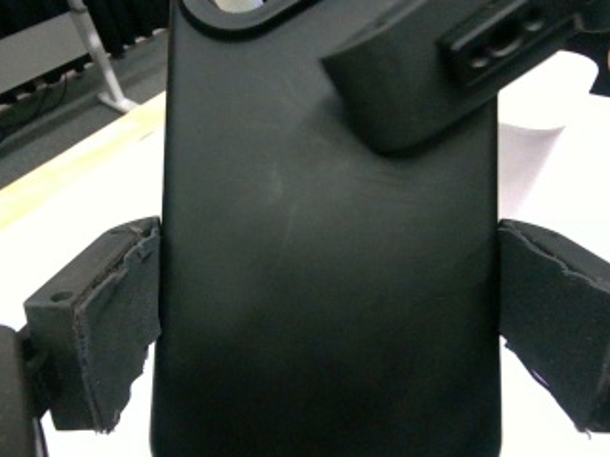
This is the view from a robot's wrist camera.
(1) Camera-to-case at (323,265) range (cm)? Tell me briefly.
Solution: Somewhere near 8.6 cm.
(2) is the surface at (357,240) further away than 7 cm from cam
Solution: yes
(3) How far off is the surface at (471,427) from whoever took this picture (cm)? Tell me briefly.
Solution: 8.6 cm, roughly.
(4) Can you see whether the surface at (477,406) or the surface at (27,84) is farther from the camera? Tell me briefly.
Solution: The surface at (27,84) is farther.
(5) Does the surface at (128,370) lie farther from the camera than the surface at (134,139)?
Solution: no
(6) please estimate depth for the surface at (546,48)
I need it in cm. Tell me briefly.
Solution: Depth: 7.9 cm.
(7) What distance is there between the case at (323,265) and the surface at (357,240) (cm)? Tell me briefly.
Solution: It's about 0.9 cm.
